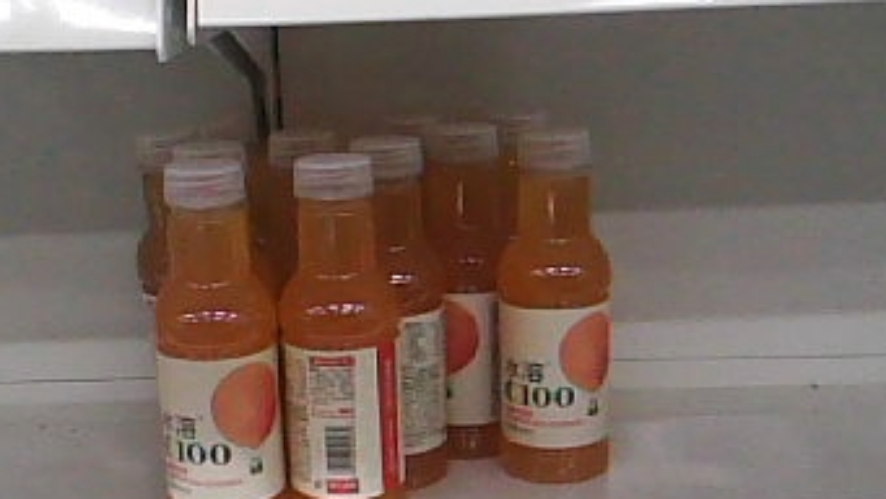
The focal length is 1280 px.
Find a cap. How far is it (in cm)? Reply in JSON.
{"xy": [326, 175], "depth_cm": 63.1}
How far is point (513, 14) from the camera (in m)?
0.463
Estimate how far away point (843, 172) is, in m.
0.835
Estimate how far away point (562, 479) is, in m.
0.735
